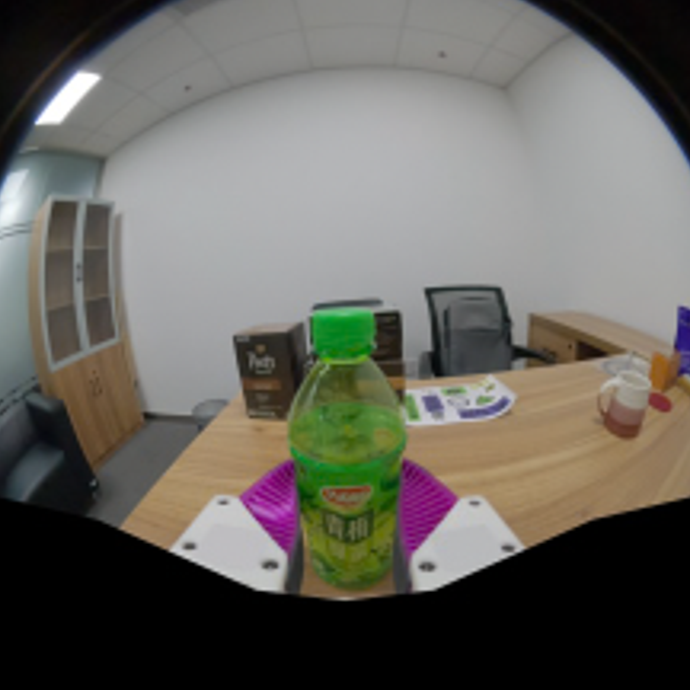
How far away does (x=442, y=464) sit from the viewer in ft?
0.971

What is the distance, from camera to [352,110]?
1.277m

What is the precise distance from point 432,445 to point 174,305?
1908mm

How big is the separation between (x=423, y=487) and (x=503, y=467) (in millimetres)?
236

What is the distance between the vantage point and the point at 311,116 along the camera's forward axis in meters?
1.304

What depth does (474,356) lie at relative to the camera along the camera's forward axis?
41.62 inches

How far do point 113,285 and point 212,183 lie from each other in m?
1.176

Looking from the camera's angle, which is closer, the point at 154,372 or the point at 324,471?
the point at 324,471

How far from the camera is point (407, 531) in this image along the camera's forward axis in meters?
0.077

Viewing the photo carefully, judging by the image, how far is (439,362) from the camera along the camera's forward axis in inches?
45.47

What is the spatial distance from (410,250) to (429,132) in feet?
2.697

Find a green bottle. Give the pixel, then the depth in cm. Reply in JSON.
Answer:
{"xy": [349, 439], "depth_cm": 9.6}

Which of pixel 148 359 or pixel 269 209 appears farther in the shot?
pixel 148 359

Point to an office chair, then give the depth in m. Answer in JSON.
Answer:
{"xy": [471, 324], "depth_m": 1.086}

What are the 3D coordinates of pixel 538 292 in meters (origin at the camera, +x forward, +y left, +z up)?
(1.466, -1.252, 0.344)

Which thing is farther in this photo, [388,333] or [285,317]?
[285,317]

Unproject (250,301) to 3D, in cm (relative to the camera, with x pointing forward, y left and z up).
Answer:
(162.4, 57.5, 26.3)

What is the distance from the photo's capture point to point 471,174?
1330 mm

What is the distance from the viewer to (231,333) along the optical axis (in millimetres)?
1682

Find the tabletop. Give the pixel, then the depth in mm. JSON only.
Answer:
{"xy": [531, 439], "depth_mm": 300}

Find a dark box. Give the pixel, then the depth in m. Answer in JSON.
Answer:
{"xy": [266, 372], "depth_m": 0.432}
